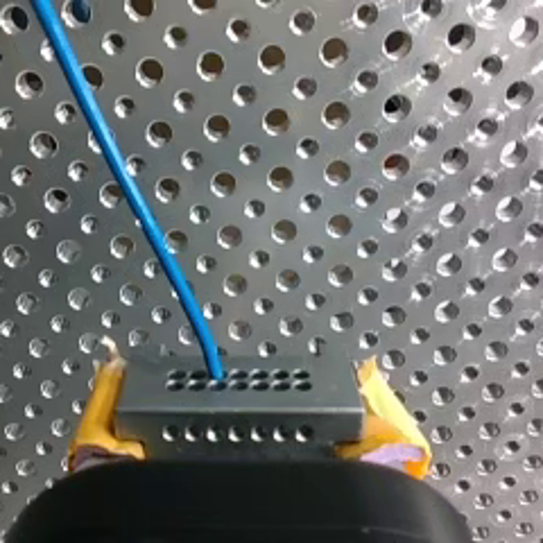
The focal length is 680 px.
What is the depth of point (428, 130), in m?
0.235
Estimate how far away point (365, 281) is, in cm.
25.9
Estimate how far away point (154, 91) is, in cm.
22.7
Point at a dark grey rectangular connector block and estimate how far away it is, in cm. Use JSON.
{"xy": [283, 410], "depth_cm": 11.2}
